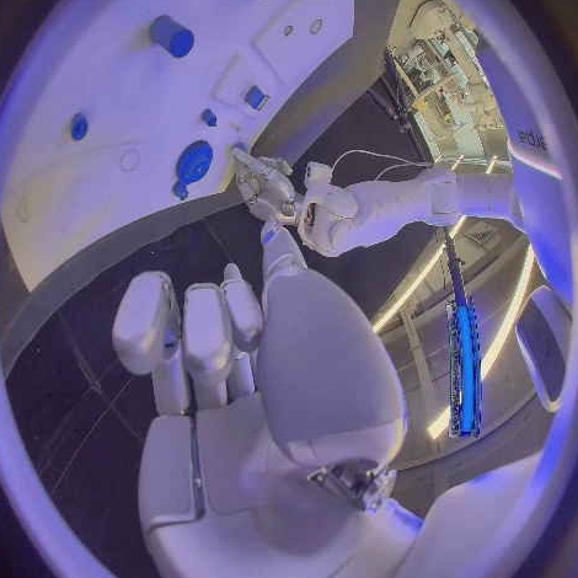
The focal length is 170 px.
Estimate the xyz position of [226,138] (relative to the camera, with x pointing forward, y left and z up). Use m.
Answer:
(0.221, 0.101, 0.201)

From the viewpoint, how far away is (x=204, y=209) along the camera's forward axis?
0.363m

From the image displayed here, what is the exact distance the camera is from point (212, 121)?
0.490 feet

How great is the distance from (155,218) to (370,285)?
4.263 ft

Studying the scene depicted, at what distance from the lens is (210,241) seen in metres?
0.908

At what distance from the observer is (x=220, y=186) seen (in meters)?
0.340

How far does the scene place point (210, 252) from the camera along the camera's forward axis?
0.892 metres

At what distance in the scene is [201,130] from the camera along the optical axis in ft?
0.539

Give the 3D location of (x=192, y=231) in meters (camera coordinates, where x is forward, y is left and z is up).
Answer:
(0.825, 0.545, 0.262)

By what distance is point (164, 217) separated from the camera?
9.33 inches

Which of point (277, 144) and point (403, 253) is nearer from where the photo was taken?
point (277, 144)

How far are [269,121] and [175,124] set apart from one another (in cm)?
21.1

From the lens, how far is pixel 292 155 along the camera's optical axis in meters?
0.563

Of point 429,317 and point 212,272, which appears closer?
point 212,272

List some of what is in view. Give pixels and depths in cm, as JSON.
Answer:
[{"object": "gear", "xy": [192, 160], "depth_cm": 17.9}]

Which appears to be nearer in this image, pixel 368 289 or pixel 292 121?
pixel 292 121

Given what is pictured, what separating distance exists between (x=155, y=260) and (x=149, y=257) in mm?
33

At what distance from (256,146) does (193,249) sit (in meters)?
0.673
